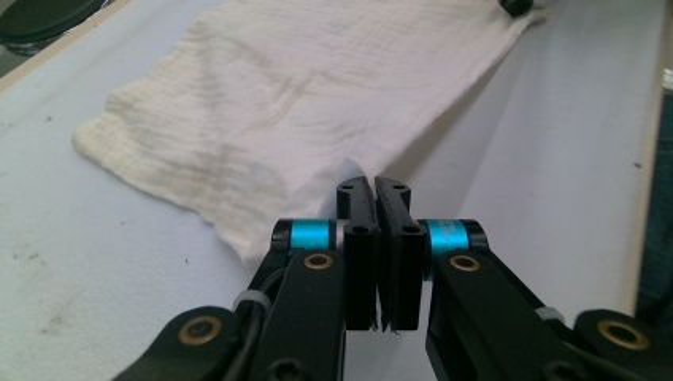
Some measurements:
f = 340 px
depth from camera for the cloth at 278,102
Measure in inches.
10.1
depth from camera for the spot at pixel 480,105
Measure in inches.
9.0
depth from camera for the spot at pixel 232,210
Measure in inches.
8.0
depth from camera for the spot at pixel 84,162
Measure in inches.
10.0
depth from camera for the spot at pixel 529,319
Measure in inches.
2.2
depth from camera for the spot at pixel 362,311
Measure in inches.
3.2
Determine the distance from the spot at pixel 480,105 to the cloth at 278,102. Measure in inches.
5.6
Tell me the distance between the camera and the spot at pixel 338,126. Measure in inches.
9.1
